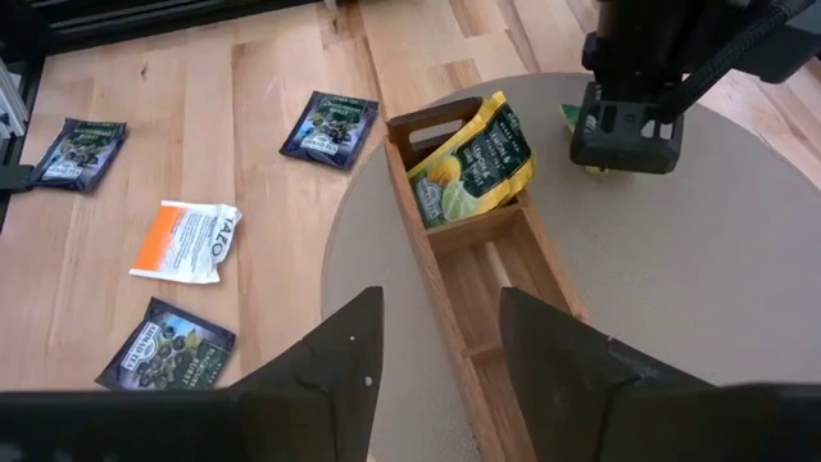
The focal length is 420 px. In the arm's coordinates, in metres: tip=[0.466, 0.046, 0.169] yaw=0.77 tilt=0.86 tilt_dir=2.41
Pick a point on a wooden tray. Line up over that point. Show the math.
Wooden tray: at (489, 252)
Spot straight below the gripper: (446, 394)
Offset right in the picture ≈ 0.035 m
Offset up in the picture ≈ 0.095 m
Picture right, in the arm's axes = (cos(yaw), sin(yaw)) = (cos(0.77), sin(0.77)) = (0.718, 0.696)
Picture up, in the arm's axes = (-sin(yaw), cos(yaw)) = (-0.696, 0.718)
Move = offset right · picture right + offset up · picture up = 0.035 · (0.718, 0.696) + 0.095 · (-0.696, 0.718) = (-0.041, 0.093) m
Goal = tip + move = (0.466, 0.046) + (-0.041, 0.093) = (0.425, 0.139) m
Distance to move = √((-0.041)² + 0.093²) = 0.102 m
Already lined up (within 0.02 m)? 0.102 ≥ 0.02, so no
